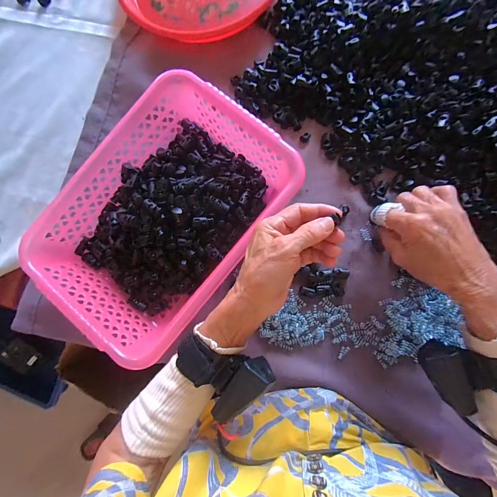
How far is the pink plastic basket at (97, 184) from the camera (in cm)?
34.7
